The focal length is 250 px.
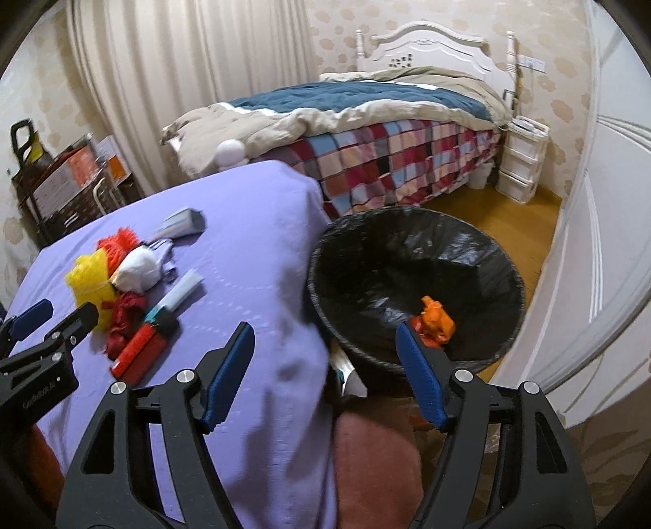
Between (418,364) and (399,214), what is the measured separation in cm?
32.6

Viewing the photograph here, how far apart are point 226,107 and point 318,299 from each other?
1.120 meters

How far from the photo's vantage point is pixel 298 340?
7.81 inches

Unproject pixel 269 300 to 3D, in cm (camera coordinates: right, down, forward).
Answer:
(-4.1, 2.7, 17.9)

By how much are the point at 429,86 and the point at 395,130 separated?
104.6 cm

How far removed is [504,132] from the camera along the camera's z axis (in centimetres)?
118.6

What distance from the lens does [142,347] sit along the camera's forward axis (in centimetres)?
13.5

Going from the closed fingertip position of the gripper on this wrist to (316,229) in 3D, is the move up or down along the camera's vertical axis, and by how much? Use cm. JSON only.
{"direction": "up", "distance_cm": 8.1}

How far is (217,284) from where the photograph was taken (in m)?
0.195

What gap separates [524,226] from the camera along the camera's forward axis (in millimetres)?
1166

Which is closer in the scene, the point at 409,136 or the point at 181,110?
the point at 409,136

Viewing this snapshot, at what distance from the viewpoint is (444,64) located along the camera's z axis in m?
1.388

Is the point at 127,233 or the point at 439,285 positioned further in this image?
the point at 439,285

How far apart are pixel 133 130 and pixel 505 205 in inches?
107.24

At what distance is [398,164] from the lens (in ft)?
2.493

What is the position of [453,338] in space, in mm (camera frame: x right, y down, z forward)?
(177, 106, 307)

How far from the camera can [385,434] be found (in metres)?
0.220

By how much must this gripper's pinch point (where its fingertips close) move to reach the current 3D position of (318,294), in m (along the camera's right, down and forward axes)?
(-0.009, -0.001, 0.155)

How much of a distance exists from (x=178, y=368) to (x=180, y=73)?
217.5cm

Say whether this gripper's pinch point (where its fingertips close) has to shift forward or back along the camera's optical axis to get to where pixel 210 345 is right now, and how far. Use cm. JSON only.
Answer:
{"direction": "forward", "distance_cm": 2.5}

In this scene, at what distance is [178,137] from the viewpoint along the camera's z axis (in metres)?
0.873

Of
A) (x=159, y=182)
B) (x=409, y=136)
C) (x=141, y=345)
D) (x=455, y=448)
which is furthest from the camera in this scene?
(x=159, y=182)

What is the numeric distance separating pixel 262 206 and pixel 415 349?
240mm

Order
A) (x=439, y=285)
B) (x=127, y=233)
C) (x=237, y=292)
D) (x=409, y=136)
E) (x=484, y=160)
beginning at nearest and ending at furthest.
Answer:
(x=237, y=292) → (x=127, y=233) → (x=439, y=285) → (x=409, y=136) → (x=484, y=160)

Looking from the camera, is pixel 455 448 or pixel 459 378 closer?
pixel 455 448

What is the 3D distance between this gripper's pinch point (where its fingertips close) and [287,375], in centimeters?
4.8

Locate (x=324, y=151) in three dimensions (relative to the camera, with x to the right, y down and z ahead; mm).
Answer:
(-2, -271, 570)
